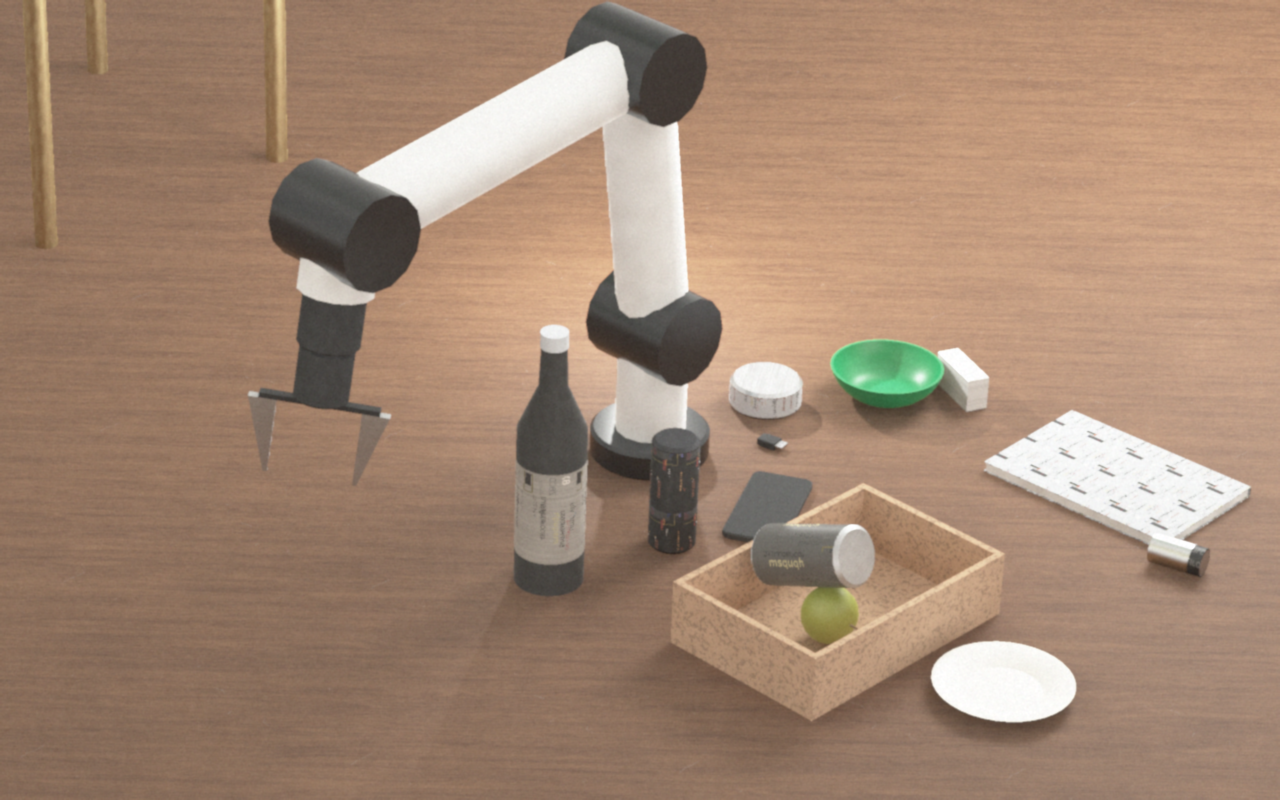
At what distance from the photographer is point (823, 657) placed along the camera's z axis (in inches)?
145.50

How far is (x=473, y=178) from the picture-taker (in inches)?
147.14

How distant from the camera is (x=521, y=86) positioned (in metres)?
3.818

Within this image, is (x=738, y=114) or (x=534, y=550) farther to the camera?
(x=738, y=114)

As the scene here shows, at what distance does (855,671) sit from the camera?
147.60 inches

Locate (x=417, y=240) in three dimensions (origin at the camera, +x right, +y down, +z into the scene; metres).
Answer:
(-0.224, -0.161, 3.685)

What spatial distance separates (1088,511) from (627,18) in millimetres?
767

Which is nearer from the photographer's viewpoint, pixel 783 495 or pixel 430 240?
pixel 783 495

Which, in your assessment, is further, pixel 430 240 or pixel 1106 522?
pixel 430 240

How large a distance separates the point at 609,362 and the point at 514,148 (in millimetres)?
651

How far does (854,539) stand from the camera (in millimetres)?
3789

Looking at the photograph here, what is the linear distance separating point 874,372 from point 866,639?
0.679 metres

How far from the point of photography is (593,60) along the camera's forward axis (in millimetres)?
3852

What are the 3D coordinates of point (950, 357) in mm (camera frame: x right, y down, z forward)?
(368, -50, 4328)

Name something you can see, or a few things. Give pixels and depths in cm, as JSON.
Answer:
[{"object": "bottle", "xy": [551, 478], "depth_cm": 384.2}, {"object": "battery", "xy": [1178, 555], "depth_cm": 398.3}]

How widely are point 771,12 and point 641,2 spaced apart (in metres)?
0.191

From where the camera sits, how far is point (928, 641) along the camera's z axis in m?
3.831

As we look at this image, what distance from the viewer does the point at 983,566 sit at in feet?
12.649
